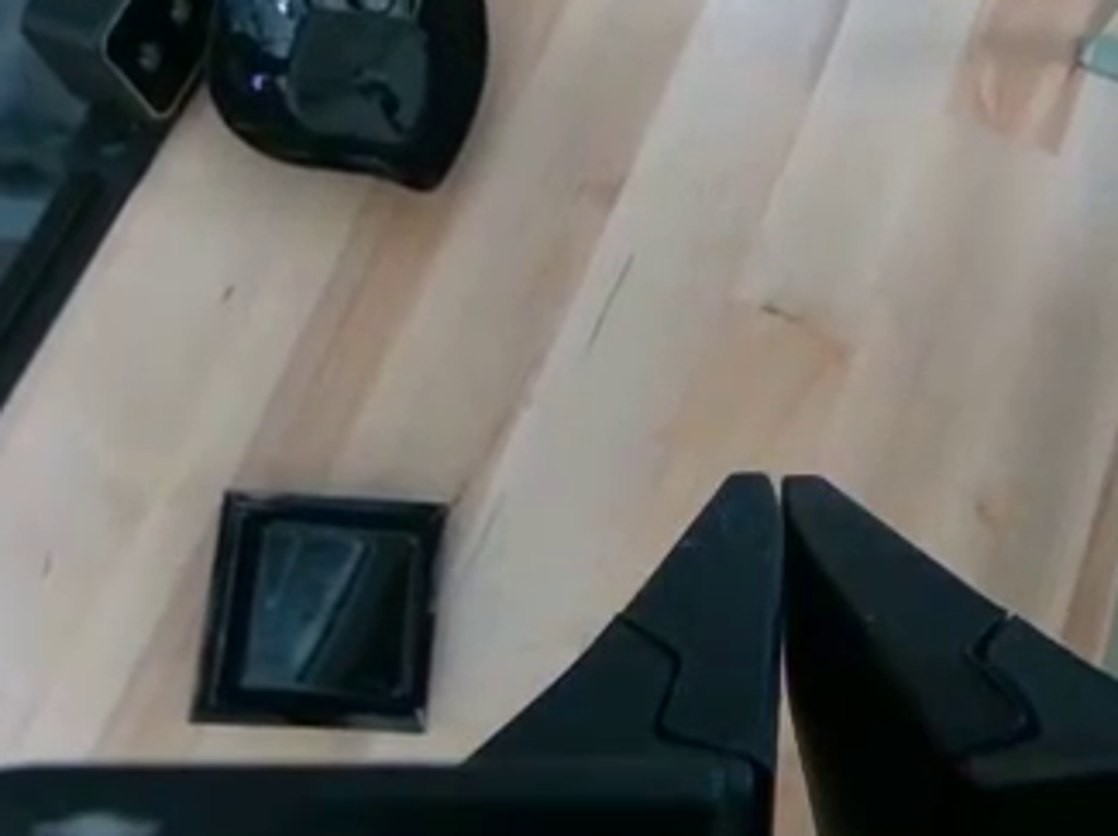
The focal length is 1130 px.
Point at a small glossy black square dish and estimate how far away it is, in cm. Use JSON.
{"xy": [314, 658], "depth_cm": 30.4}
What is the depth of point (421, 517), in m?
0.32
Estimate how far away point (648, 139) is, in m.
0.37
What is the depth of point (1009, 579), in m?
0.34
